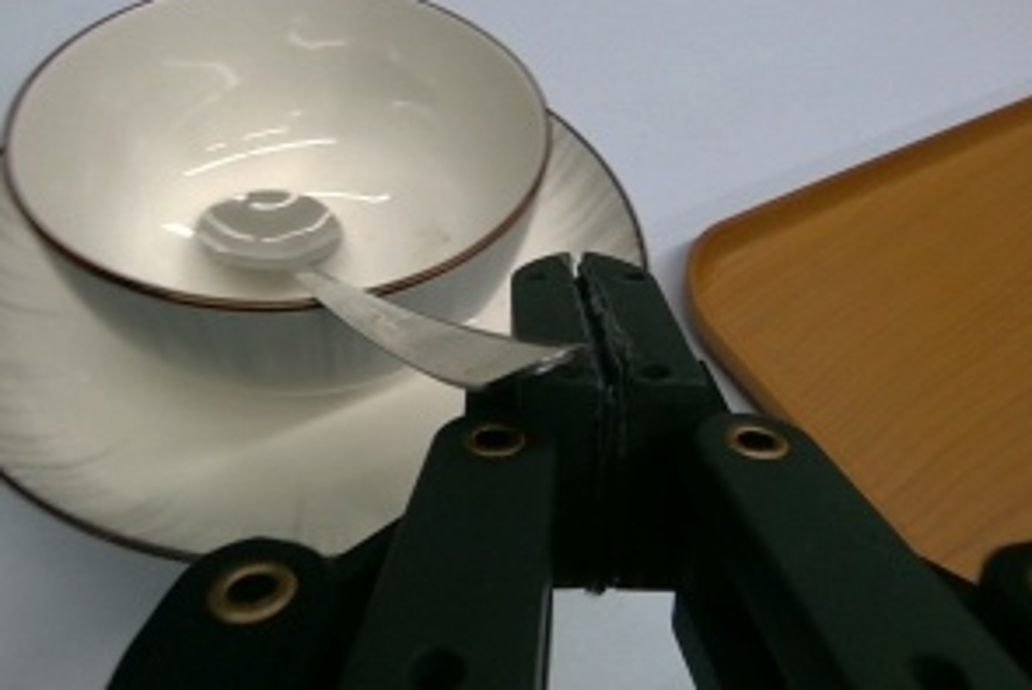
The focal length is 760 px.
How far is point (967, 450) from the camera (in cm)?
22.0
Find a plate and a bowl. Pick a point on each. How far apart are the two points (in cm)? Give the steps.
Plate: pixel (183, 464), depth ≈ 17.0 cm
Bowl: pixel (323, 89), depth ≈ 21.4 cm
Gap in the image plane ≈ 9.7 cm
Depth gap = 21.4 - 17.0 = 4.4 cm
Distance = √(gap in the image plane² + depth gap²) = √(9.7² + 4.4²) = 10.7 cm
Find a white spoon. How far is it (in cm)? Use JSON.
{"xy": [271, 229], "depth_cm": 20.4}
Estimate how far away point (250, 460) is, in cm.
17.4
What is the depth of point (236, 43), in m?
0.202
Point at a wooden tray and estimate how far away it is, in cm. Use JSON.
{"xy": [977, 306], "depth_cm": 26.1}
